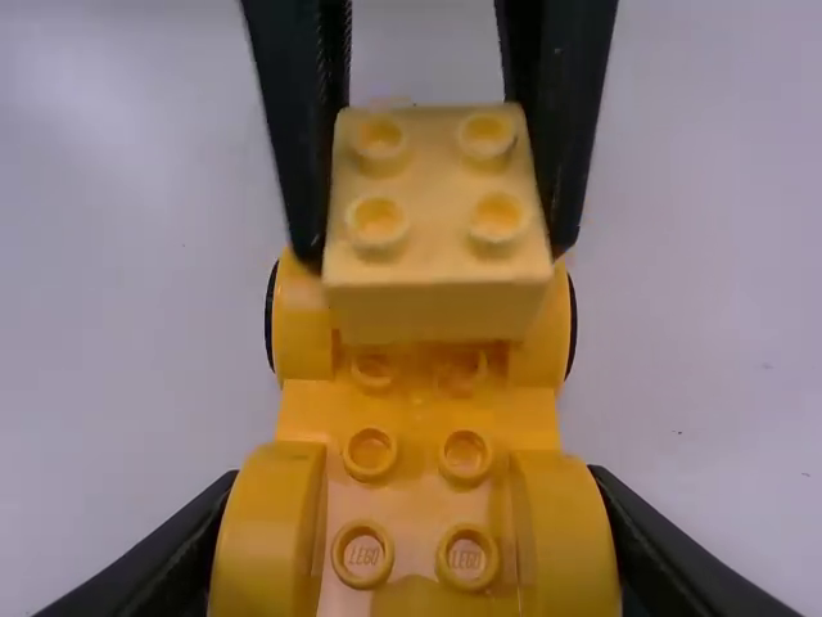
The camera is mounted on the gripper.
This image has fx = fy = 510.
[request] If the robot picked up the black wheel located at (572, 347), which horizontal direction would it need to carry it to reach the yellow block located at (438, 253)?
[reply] left
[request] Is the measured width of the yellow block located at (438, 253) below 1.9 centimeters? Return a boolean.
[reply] false
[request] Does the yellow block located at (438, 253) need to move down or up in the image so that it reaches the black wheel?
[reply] down
